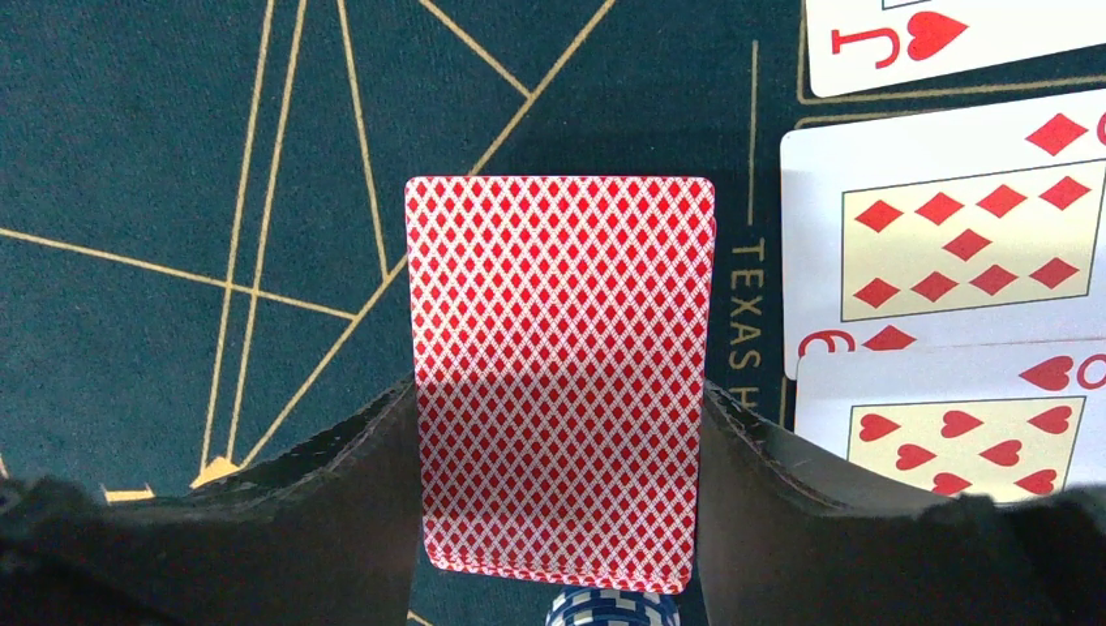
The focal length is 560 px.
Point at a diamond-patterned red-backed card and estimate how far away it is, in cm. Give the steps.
Position in the image: (558, 261)
Opposite edges: (557, 582), (560, 178)
Apparent size = sqrt((560 - 557)**2 + (582 - 178)**2) = 404 px
Physical size ~ 8.9 cm
Depth = focal length * physical size / apparent size = 560 * 8.9 / 404 = 12.3 cm
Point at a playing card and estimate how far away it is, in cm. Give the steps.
Position in the image: (946, 248)
Opposite edges: (930, 114), (961, 344)
Apparent size = sqrt((961 - 930)**2 + (344 - 114)**2) = 232 px
Physical size ~ 5.8 cm
Depth = focal length * physical size / apparent size = 560 * 5.8 / 232 = 14.0 cm
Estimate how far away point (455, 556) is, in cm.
12.9
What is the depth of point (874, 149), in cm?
12.8
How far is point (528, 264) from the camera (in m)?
0.113
